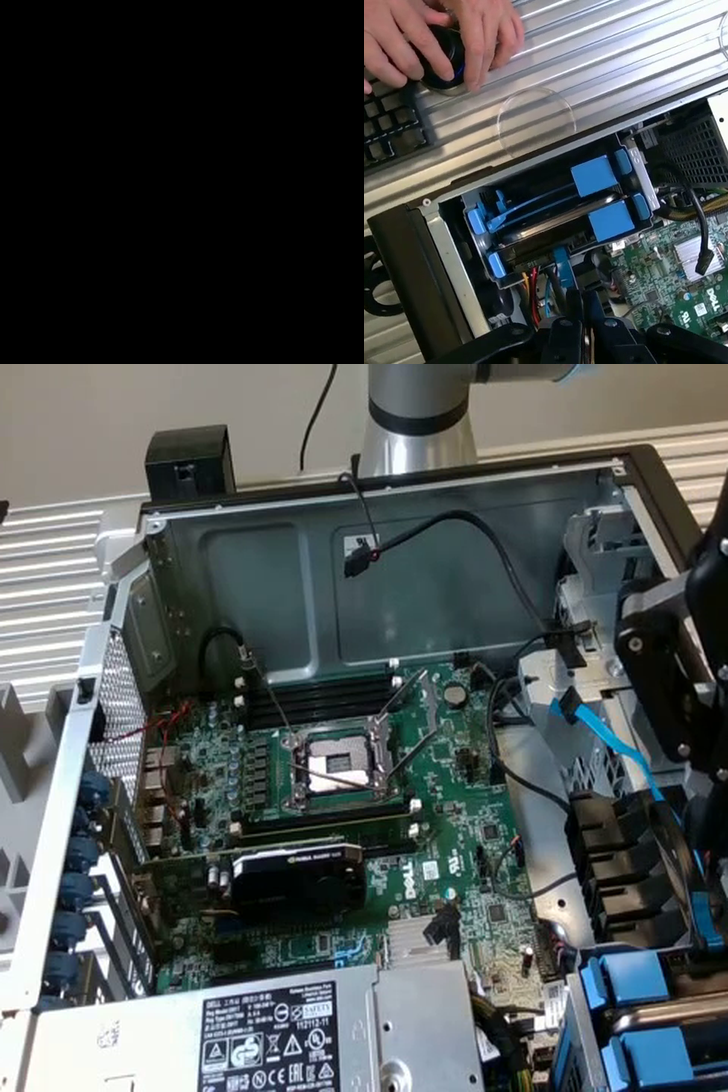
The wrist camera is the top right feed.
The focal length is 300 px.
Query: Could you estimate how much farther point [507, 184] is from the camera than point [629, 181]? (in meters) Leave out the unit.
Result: 0.041
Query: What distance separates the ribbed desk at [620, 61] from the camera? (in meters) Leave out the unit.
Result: 0.366
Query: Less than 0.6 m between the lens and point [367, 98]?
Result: yes
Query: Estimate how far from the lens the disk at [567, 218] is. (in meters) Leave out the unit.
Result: 0.207
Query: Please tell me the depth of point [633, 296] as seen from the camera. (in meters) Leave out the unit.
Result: 0.335
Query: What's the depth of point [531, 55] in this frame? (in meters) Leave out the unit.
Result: 0.368
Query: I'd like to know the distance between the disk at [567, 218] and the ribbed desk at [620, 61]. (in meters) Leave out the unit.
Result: 0.249
